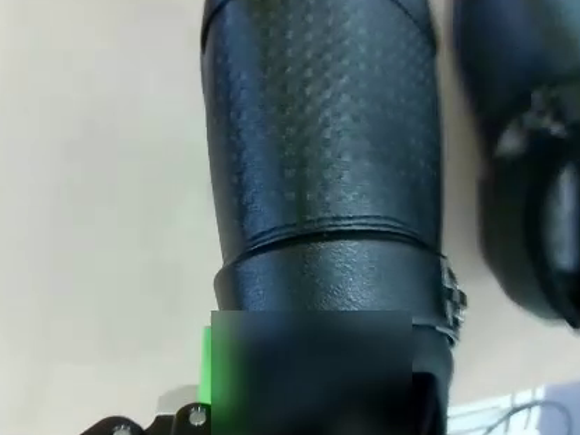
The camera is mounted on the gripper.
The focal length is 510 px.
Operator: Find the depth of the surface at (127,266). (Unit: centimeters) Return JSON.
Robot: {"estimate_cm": 31.0}
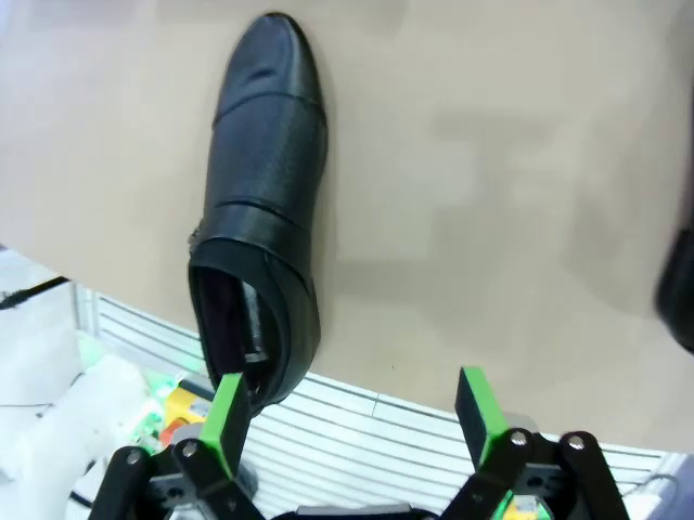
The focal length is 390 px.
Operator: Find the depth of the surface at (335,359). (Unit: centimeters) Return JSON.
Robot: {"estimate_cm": 32.2}
